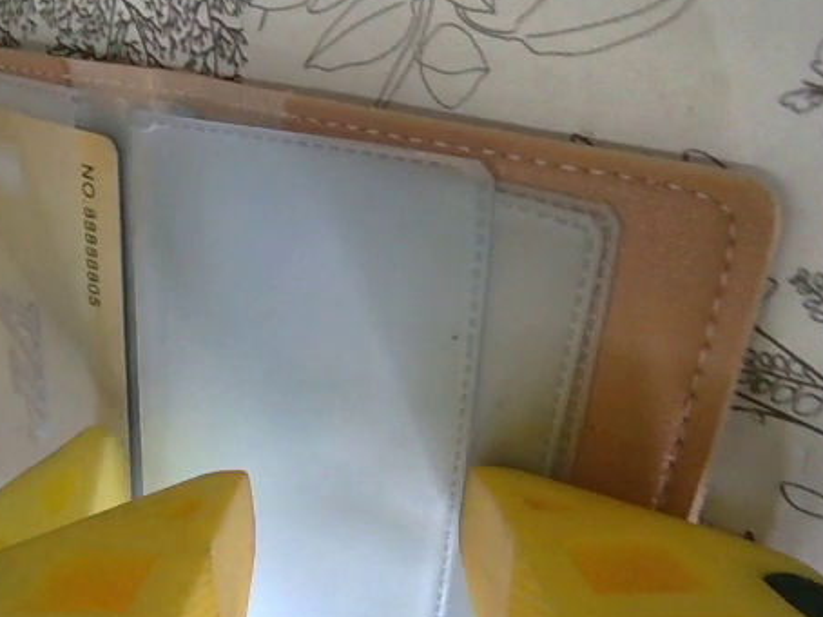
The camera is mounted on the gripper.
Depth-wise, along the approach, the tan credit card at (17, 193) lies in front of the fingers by 5.0 centimeters.
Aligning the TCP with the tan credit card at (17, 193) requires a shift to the left.
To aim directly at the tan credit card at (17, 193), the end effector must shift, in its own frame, up.
